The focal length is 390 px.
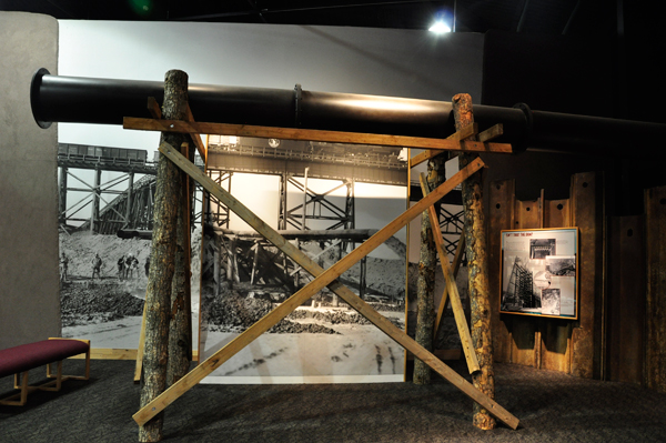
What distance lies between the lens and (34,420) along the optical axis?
3.31 meters

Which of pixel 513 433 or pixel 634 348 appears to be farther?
pixel 634 348

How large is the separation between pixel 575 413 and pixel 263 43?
5.83 m

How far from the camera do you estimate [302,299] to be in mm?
3217

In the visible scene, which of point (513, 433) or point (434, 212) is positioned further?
point (434, 212)

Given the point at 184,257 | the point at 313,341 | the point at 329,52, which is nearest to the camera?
the point at 184,257

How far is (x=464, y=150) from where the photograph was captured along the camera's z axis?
3557 mm

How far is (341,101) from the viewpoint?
4.21 meters

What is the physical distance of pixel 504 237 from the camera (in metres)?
5.73

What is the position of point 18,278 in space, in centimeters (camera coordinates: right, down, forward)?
(-405, 73, 503)

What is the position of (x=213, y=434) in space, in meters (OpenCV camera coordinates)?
(-0.96, 1.72, 3.15)

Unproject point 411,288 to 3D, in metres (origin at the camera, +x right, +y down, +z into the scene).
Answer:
(1.14, 0.97, 5.72)

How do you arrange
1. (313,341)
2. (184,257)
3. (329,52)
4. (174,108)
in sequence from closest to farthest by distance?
(174,108) < (184,257) < (313,341) < (329,52)

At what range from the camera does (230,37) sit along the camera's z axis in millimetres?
5566

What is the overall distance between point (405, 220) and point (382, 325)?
0.94 m

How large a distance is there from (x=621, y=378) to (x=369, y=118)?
175 inches

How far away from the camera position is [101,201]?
529cm

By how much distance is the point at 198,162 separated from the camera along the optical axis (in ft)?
18.1

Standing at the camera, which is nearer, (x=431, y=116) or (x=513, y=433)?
(x=513, y=433)

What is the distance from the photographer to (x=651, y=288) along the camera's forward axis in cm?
464

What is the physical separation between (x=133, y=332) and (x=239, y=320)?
179 centimetres

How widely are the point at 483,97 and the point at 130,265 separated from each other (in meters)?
5.65

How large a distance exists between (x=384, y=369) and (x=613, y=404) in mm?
2372
